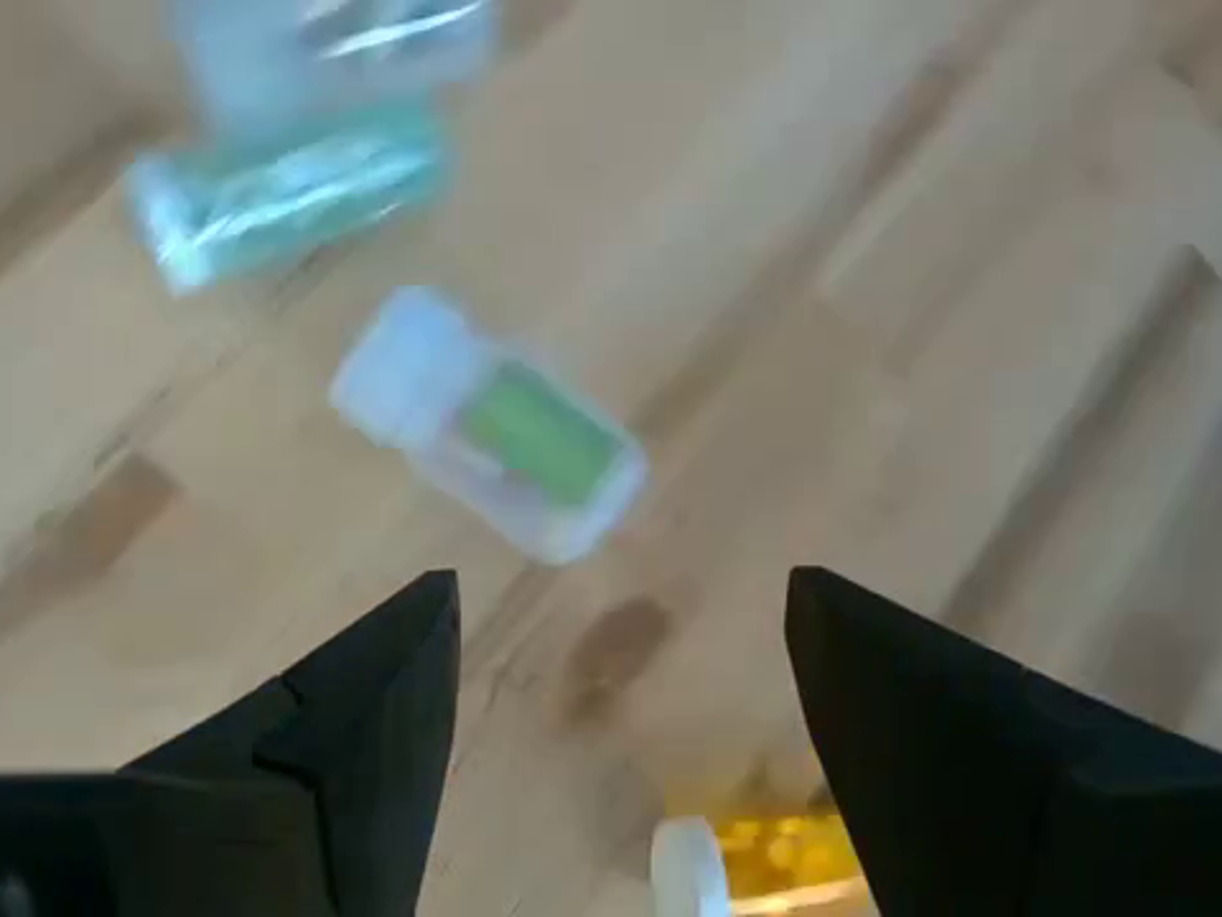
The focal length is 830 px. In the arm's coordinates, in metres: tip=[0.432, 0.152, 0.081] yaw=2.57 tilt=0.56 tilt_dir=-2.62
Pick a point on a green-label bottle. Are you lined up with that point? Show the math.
Green-label bottle: pixel (490, 457)
Spot straight below the gripper: (503, 587)
Offset right in the picture ≈ -0.010 m
Offset up in the picture ≈ 0.026 m
Picture right, in the arm's axes = (cos(yaw), sin(yaw)) = (cos(2.57), sin(2.57)) = (-0.841, 0.541)
Picture up, in the arm's axes = (-sin(yaw), cos(yaw)) = (-0.541, -0.841)
Move = offset right × picture right + offset up × picture up = -0.010 × (-0.841, 0.541) + 0.026 × (-0.541, -0.841) = (-0.006, -0.027) m
New position = tip + move = (0.432, 0.152) + (-0.006, -0.027) = (0.426, 0.125) m
Length of the move = √((-0.006)² + (-0.027)²) = 0.028 m
Lined up (within 0.02 m)? 0.028 ≥ 0.02, so no
